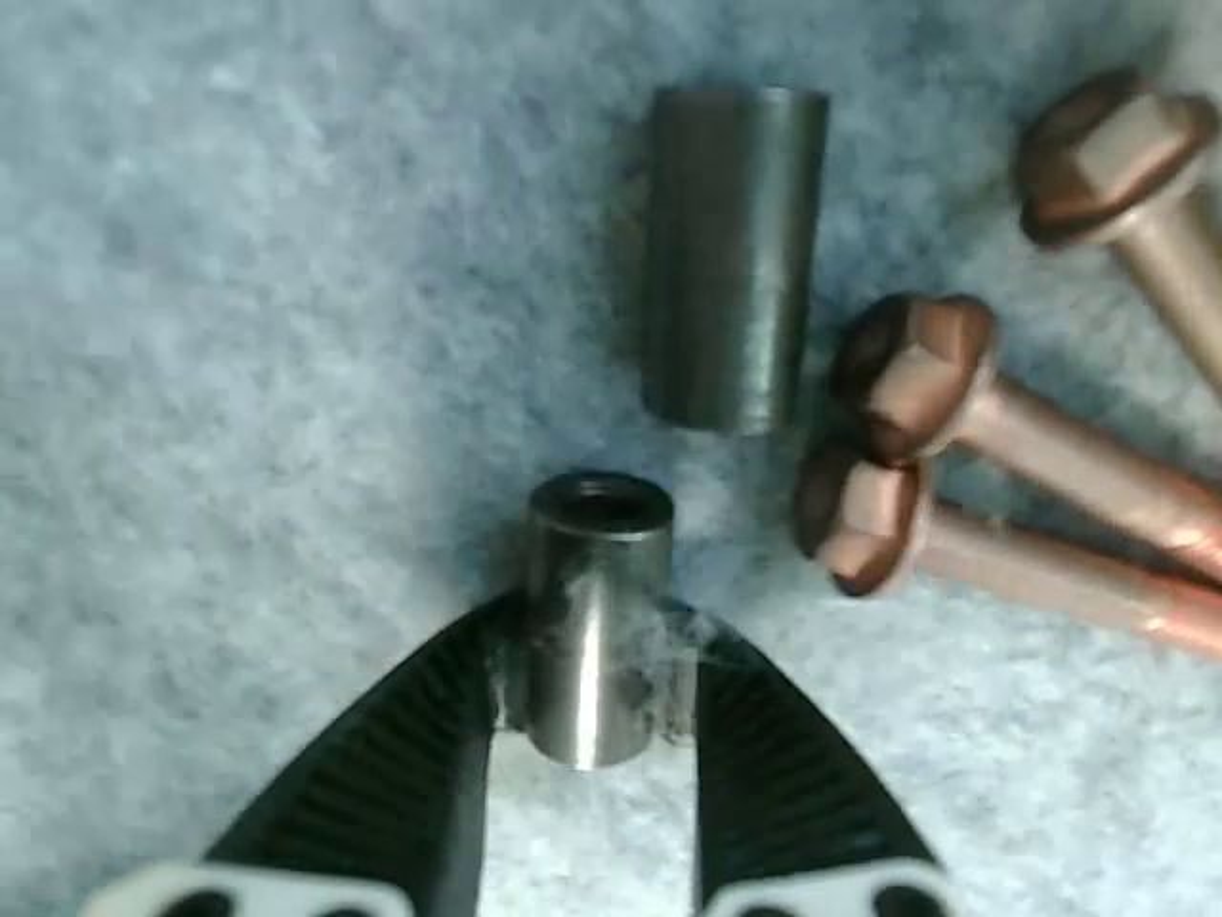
Whats the length of the dark steel sleeve
(Unit: mm)

36 mm

What's the actual width across the dark steel sleeve?
A. 75 mm
B. 35 mm
C. 16 mm

C. 16 mm

